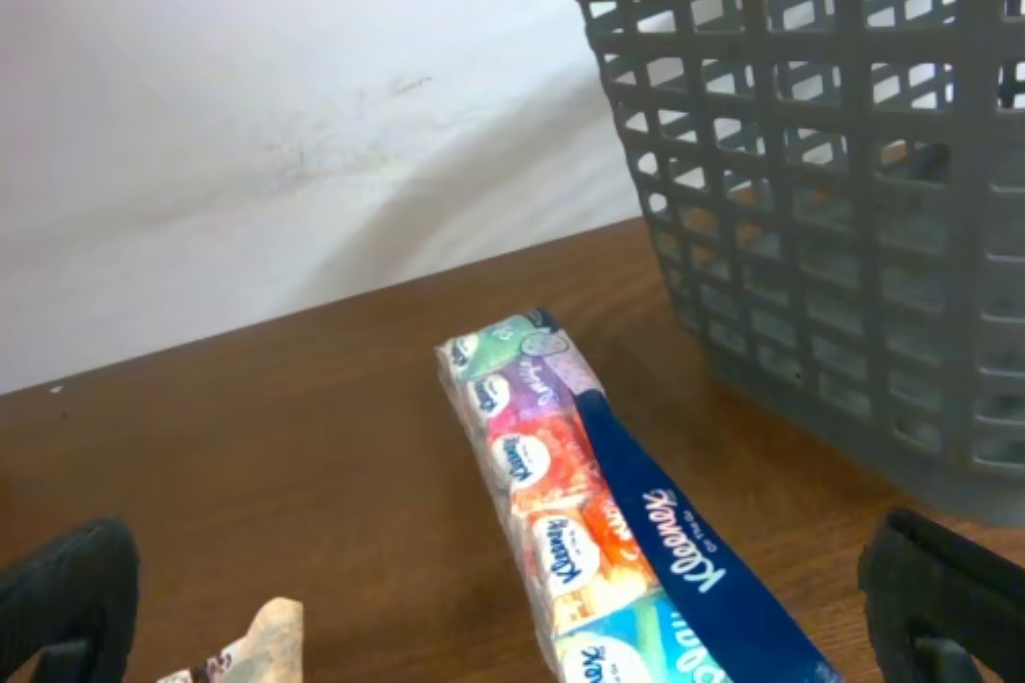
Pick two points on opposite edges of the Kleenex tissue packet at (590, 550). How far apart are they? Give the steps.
Physical span ≈ 6.8 cm
Opposite edges: (530, 599), (673, 485)
Apparent span = sqrt((673 - 530)^2 + (599 - 485)^2) = 183 px
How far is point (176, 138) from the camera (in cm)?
55.7
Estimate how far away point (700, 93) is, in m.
0.26
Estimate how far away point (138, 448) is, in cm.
50.0
